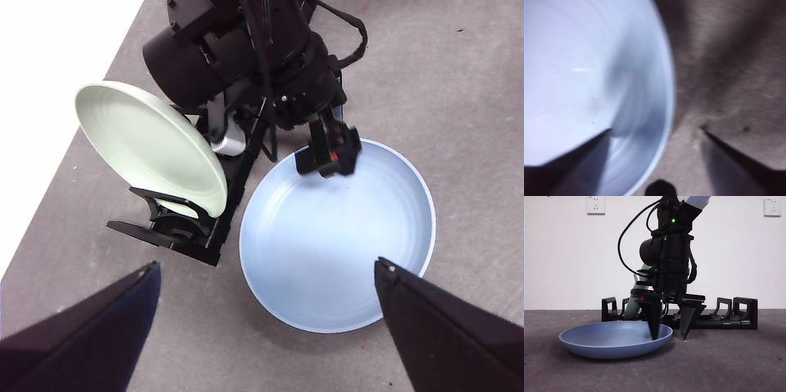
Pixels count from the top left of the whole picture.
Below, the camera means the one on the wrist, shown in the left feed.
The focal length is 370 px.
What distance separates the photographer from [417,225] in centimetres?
34.6

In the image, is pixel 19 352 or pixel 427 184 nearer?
pixel 19 352

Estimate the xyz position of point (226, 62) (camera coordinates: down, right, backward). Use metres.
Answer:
(-0.100, -0.031, -0.276)

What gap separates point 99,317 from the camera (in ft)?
0.297

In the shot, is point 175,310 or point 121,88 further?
point 175,310

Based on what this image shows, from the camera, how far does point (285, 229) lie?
0.411 m

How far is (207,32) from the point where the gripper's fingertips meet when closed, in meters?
0.198

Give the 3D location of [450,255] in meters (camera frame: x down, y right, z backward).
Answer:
(0.052, 0.159, -0.326)

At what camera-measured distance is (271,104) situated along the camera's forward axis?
1.085 ft

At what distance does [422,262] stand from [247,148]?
9.55 inches

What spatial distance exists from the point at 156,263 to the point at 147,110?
0.902ft

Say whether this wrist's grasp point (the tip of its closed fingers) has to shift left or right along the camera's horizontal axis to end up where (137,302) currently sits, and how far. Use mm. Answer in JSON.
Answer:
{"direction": "left", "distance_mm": 38}

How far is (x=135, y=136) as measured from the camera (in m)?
0.435

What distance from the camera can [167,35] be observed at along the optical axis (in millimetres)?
270

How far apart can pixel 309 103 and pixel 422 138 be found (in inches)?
5.25

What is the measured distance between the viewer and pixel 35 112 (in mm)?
658

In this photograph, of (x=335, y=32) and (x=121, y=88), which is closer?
(x=121, y=88)

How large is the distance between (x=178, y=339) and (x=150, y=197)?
172 millimetres

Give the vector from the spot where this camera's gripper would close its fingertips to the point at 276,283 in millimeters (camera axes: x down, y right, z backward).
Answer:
(66, 9, -261)

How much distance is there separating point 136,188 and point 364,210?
0.275 metres

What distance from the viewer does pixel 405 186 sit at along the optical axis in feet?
1.170

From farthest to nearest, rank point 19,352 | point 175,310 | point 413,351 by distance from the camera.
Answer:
point 175,310 > point 413,351 > point 19,352

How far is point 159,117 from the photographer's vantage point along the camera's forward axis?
0.368 metres

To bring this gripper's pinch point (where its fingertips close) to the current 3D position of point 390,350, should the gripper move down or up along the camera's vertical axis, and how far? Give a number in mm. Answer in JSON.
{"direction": "down", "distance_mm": 106}

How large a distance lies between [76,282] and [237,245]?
0.281m

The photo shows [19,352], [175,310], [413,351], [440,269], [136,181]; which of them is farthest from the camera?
[136,181]

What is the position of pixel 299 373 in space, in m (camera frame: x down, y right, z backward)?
(0.166, 0.029, -0.349)
